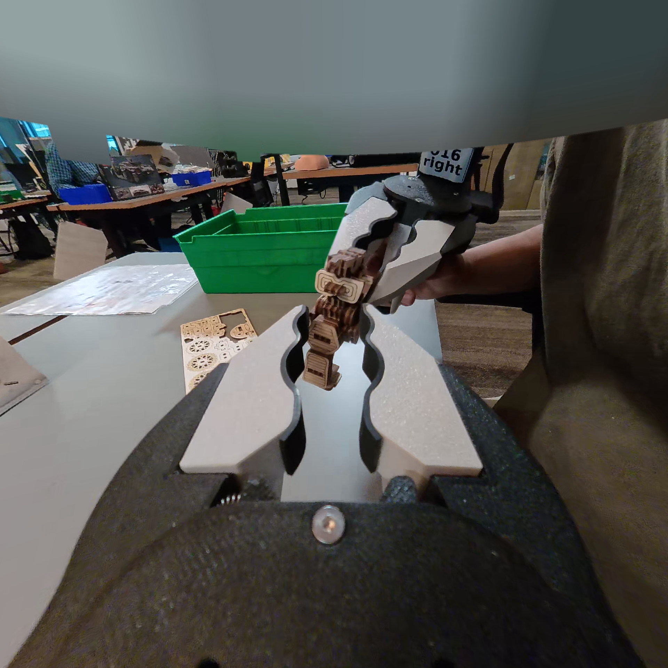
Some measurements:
[request] How far is the point at (403, 561) from where the picture was taken, in inches? A rough figure will do.
[reply] Looks like 2 inches.
[request] Could you figure out which of the point at (24, 245) and the point at (93, 342) is farther away?
[reply] The point at (24, 245) is more distant.
[request] Find the real distance, not the image one, between the point at (93, 342) and the point at (446, 348). Give it in inches. A rough figure will do.
[reply] The distance is about 57 inches.
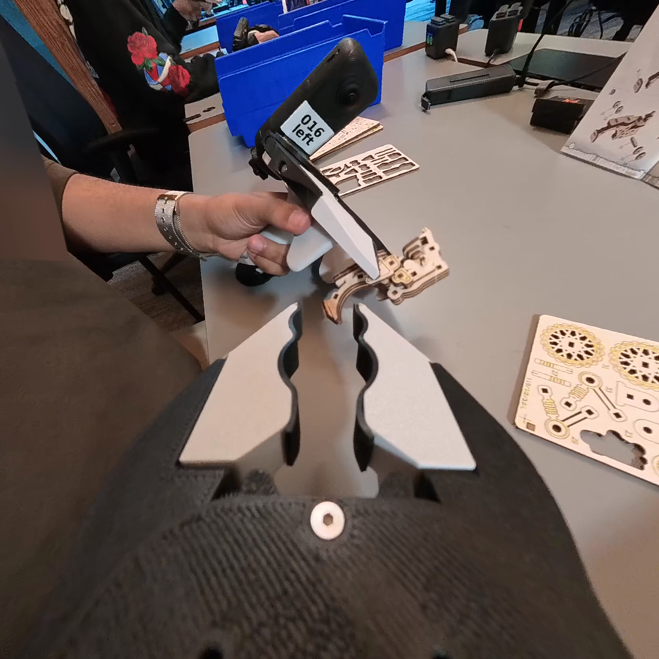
[request] How far is the point at (25, 295) from where the picture was taken, in inches? A rough figure will do.
[reply] Looks like 8 inches.
[request] Could you figure out which of the point at (474, 451) and the point at (210, 330) is farther away?
[reply] The point at (210, 330) is more distant.
[request] Find the real distance, not the image one, between the point at (143, 381) and the point at (474, 451). Give it in inches. A rough figure will do.
[reply] The distance is about 10 inches.
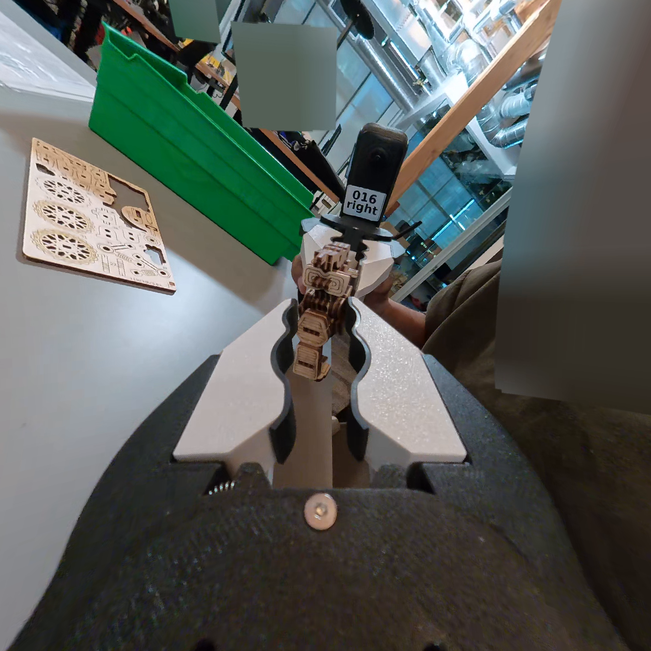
[request] How far is the point at (45, 141) from where the picture was taken, in inches? A rough figure will do.
[reply] Looks like 10 inches.
[request] Could you figure out which of the point at (407, 304) and the point at (48, 180) is farther away?
[reply] The point at (407, 304) is more distant.
[request] Find the real distance, not the image one, between the point at (45, 141) and the point at (407, 304). Give it in inches. A rough figure will do.
[reply] The distance is about 185 inches.
